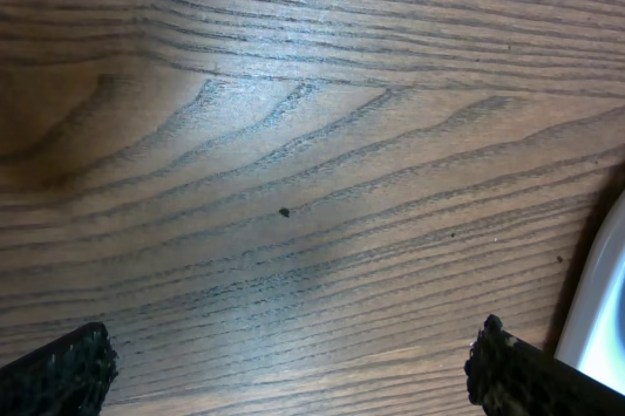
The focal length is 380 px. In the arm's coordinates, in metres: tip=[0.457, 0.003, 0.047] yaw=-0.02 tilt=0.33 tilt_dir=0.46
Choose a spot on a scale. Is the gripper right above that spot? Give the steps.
Scale: pixel (617, 336)
Going straight down, the gripper lands at: (255, 258)
Error right in the image: about 0.184 m
Error up in the image: about -0.057 m
Image right, in the arm's axes = (cos(yaw), sin(yaw)) = (cos(-0.02), sin(-0.02)) = (1.000, -0.020)
Image up, in the arm's axes = (-sin(yaw), cos(yaw)) = (0.020, 1.000)
Move = error right * image right + error up * image up = 0.184 * (1.000, -0.020) + (-0.057) * (0.020, 1.000) = (0.183, -0.061) m
Target = tip + move = (0.457, 0.003) + (0.183, -0.061) = (0.640, -0.058) m
Distance to move = sqrt(0.183^2 + (-0.061)^2) = 0.193 m
Lined up (within 0.02 m)? 0.193 >= 0.02, so no
